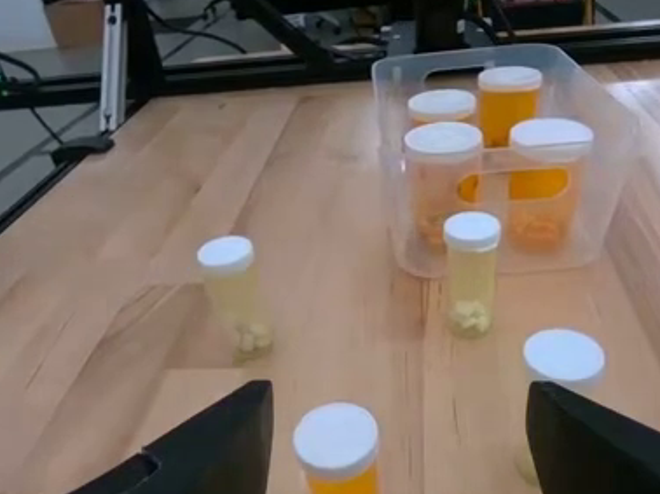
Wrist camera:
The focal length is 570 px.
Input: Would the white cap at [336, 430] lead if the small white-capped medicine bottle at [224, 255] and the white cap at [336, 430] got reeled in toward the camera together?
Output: yes
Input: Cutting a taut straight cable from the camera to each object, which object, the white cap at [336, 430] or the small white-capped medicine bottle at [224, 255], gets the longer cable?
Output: the small white-capped medicine bottle
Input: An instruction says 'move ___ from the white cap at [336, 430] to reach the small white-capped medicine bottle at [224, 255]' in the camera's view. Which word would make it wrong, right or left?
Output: right
